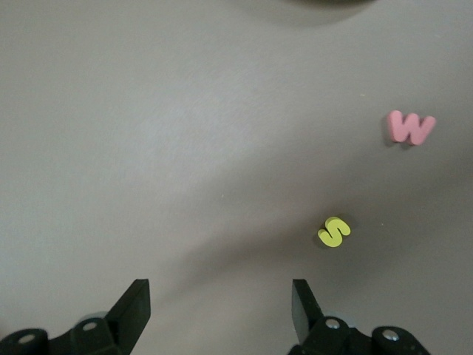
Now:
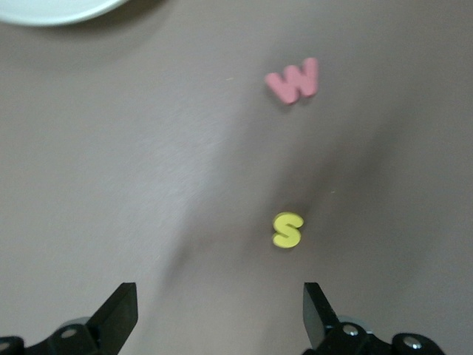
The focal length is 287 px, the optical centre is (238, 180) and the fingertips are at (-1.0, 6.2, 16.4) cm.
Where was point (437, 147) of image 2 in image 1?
out of view
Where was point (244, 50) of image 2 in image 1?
[386, 80]
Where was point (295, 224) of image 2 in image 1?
[343, 231]
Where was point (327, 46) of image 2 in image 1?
[449, 114]
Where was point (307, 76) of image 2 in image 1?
[421, 129]
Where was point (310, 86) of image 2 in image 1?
[418, 137]
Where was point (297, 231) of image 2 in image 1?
[341, 236]
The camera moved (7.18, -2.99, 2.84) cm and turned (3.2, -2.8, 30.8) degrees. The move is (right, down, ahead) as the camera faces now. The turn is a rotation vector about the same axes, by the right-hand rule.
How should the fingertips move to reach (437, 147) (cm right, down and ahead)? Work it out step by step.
Same point in image 1: out of view, so can't triangulate
Estimated depth ≈ 20.4 cm
Right of the camera ≈ 14.3 cm
Down from the camera ≈ -2.4 cm
From the fingertips = (right, down, depth) - fingertips = (14.3, -2.4, 20.4) - (-1.0, 6.2, 16.4) = (15.3, -8.6, 4.0) cm
If I closed now, would that point be between the fingertips? no
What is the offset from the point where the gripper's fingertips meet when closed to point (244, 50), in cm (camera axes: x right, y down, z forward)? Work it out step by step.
Same point in image 1: (386, 80)
Lens distortion: small
Corrected for the turn = (386, 80) rotated by (-3.2, 2.8, -30.8) degrees = (331, 30)
Parallax in x = 331 - 244 = 87 px
Pixels from centre = 331 - 238 = 93 px
Depth = (focal length × move right - pixels from centre × move ahead) / parallax = (287 × 7.18 - 93 × 2.84) / 87 = (2060.66 - 264.12) / 87 = 1796.54 / 87 = 20.6 cm
Right of the camera = (x - centre x) × depth / focal length = (244 - 238) × 20.6 / 287 = 0.4 cm
Down from the camera = (y - centre y) × depth / focal length = (50 - 180) × 20.6 / 287 = -9.3 cm
From the fingertips = (right, down, depth) - fingertips = (0.4, -9.3, 20.6) - (-1.0, 6.2, 16.4) = (1.4, -15.5, 4.2) cm
If I closed now, would that point be between the fingertips? no
